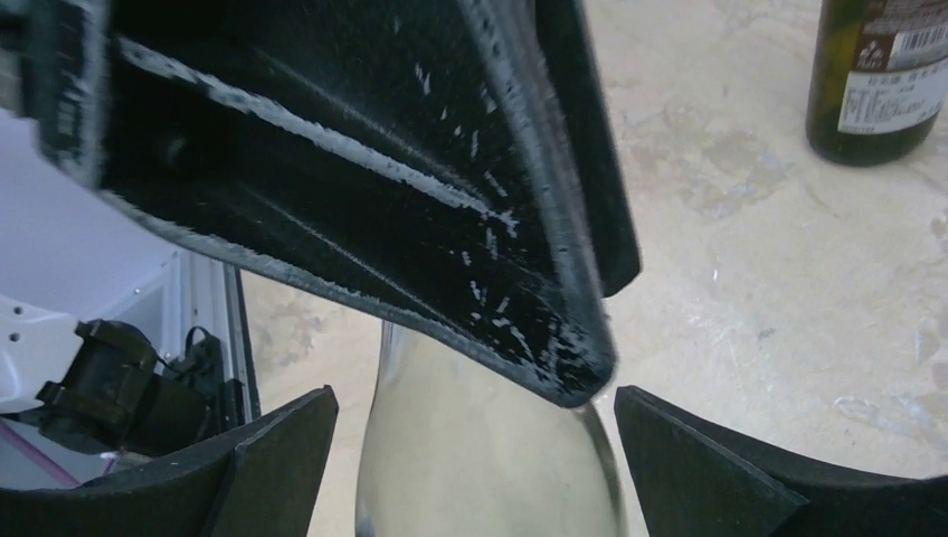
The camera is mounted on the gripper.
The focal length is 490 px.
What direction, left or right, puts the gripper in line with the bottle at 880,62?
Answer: right
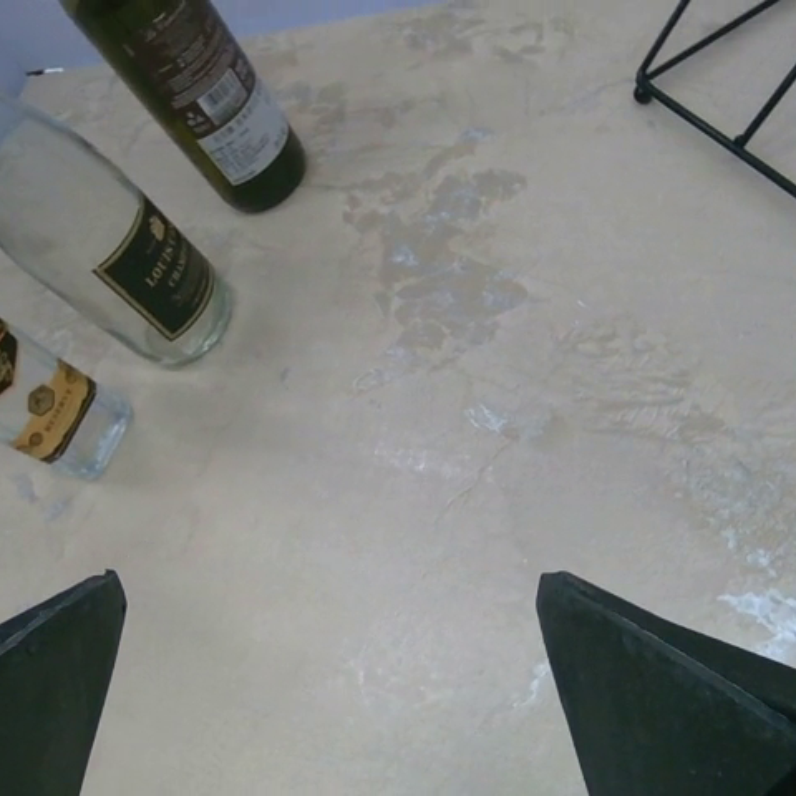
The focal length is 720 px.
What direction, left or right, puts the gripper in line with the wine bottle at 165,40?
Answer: left
